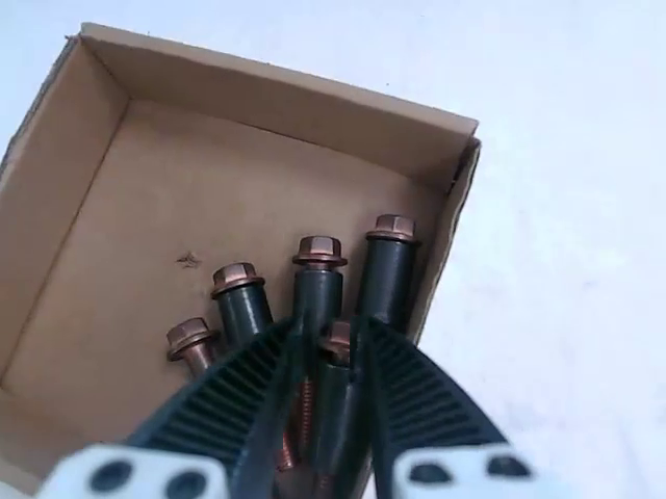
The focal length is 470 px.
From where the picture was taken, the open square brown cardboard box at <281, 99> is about 0.166 meters away.
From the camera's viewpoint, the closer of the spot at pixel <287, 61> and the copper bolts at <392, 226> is the copper bolts at <392, 226>.
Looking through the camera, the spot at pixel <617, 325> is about 0.165 meters away.
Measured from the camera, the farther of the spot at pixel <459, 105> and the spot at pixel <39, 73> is the spot at pixel <39, 73>.
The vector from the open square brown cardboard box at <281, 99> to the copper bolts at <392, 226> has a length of 0.060 meters.
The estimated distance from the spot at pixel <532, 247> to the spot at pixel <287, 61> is 0.127 meters.
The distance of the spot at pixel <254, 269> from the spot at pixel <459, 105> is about 0.105 meters.
